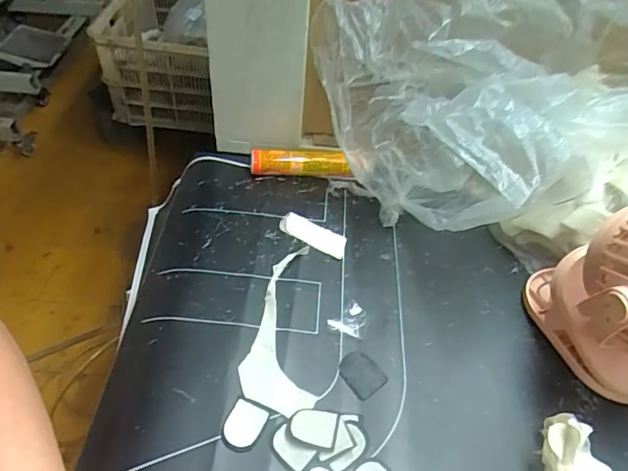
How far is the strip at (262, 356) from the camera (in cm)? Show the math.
Edges: (277, 263), (287, 418)
Real span ≈ 12.5 cm
Span in pixels = √((287 − 277)² + (418 − 263)²) = 155 px
Focal length ≈ 490 px
Depth = focal length × real span / span in pixels = 490 × 12.5 / 155 = 39.5 cm
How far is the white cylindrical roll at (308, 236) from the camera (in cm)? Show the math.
Edges: (280, 220), (344, 250)
Real span ≈ 6.9 cm
Span in pixels = √((344 − 280)² + (250 − 220)²) = 71 px
Depth = focal length × real span / span in pixels = 490 × 6.9 / 71 = 47.6 cm
